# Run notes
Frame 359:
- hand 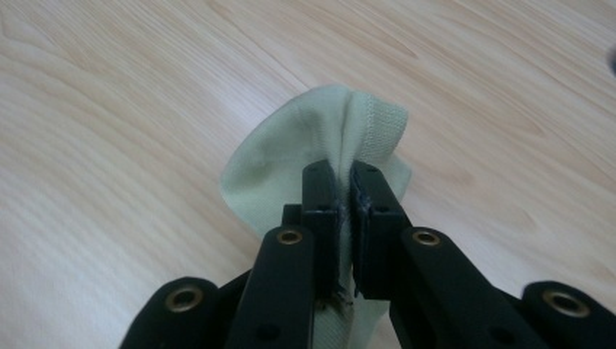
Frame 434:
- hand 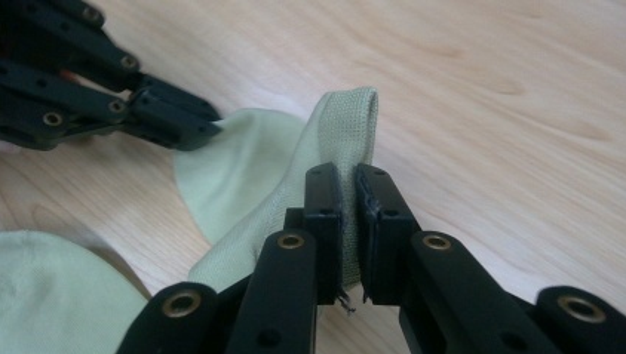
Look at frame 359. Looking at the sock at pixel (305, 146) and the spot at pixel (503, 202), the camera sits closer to the sock at pixel (305, 146).
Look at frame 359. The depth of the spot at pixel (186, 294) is 61 millimeters.
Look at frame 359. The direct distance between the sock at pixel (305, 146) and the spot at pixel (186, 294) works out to 92 millimeters.
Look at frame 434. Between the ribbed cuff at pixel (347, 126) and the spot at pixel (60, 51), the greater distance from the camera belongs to the spot at pixel (60, 51).
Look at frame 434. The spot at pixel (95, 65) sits 147 millimeters from the camera.
